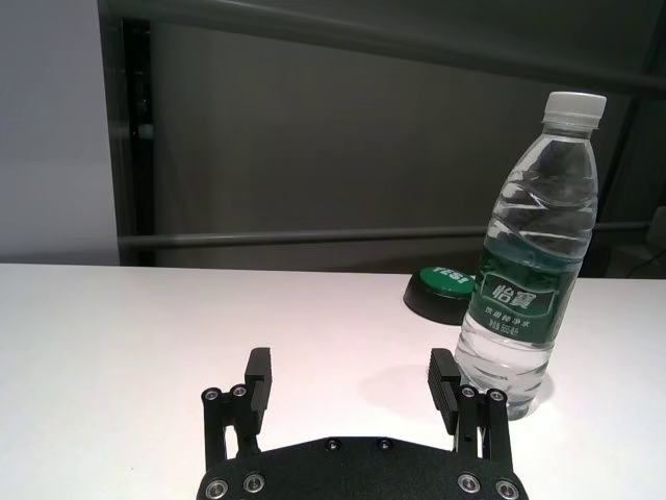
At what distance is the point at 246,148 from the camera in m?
0.86

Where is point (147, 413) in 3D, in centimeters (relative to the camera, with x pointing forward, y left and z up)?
(27.1, 12.2, -10.9)

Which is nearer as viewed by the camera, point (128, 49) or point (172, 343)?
point (172, 343)

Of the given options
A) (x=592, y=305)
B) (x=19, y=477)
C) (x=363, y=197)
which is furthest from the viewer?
(x=363, y=197)

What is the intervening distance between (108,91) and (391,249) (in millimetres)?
778

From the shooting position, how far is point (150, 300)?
1.332ft

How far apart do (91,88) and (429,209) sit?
2.749 ft

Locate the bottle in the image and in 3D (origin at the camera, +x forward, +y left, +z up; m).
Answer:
(526, 282), at (0.263, -0.127, -0.022)

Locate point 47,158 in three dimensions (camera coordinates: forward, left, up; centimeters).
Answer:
(43.3, 30.2, 9.7)

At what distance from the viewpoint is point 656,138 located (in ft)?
4.13

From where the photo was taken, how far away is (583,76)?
32.65 inches

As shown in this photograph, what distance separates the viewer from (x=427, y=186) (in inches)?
41.34

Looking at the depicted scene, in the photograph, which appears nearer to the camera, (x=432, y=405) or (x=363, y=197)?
(x=432, y=405)

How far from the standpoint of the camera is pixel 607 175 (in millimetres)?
1250

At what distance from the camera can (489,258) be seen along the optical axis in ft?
0.92

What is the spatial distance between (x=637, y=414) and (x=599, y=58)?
43.55 inches

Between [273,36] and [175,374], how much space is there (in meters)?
0.50

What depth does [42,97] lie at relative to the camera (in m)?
0.41
